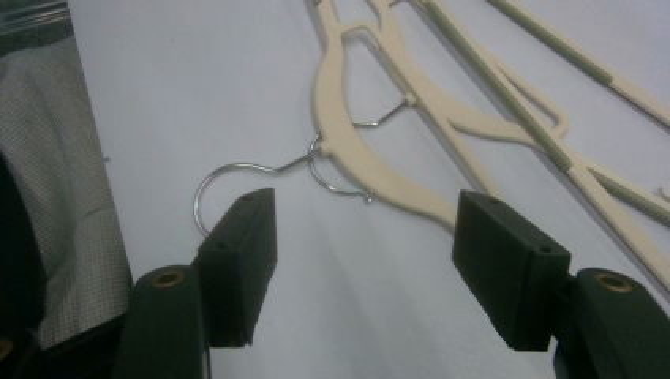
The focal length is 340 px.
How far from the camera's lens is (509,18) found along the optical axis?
0.26 metres

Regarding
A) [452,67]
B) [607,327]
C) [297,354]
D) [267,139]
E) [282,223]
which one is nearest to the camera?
[607,327]

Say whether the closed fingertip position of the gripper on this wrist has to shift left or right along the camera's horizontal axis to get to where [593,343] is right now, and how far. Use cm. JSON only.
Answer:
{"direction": "right", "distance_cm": 3.5}

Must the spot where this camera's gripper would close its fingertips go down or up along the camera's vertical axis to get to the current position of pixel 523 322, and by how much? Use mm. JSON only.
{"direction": "down", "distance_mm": 21}

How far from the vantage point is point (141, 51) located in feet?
0.74

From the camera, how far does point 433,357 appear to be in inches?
6.28

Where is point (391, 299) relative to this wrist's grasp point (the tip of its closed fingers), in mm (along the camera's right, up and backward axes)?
(19, -45, -57)

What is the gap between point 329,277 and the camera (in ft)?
0.56

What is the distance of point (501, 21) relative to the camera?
0.25 metres

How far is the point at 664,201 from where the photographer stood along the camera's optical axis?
19.7cm

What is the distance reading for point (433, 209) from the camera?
0.19 meters

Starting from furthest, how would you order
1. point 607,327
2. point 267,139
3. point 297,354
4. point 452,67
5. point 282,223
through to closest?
point 452,67 > point 267,139 > point 282,223 > point 297,354 > point 607,327

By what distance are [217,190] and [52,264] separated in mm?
149

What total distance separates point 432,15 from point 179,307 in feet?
0.86

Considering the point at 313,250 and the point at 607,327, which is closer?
the point at 607,327

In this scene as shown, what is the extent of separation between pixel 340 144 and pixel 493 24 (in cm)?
15.9

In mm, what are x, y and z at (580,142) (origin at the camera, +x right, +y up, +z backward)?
(155, 30, -213)

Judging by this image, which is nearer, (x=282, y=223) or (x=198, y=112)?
(x=282, y=223)

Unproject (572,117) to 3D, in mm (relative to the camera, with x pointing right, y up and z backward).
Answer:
(156, 48, -221)

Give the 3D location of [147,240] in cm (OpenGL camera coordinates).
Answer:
(-9.5, -2.6, -17.5)

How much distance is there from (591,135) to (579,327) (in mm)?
202

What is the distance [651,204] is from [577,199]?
41 mm

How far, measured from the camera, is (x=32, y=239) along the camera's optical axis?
0.23 meters

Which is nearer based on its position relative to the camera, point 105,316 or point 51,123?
point 105,316

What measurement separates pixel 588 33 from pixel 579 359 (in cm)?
28.2

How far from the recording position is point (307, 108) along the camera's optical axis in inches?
8.40

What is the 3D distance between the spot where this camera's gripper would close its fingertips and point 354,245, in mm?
70
